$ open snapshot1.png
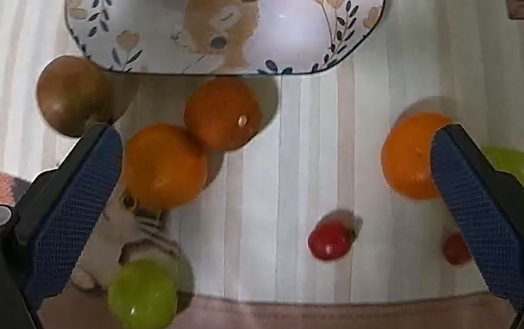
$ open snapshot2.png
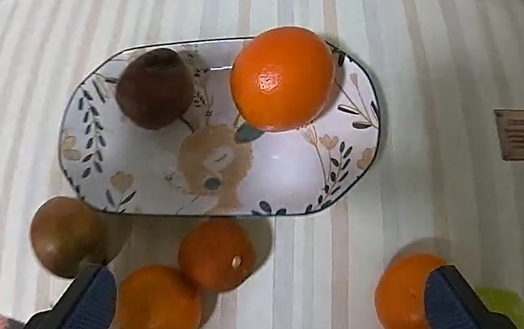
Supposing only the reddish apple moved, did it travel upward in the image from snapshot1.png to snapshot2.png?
no
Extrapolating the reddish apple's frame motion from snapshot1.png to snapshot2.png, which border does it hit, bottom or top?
bottom
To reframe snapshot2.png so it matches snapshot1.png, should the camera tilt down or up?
down
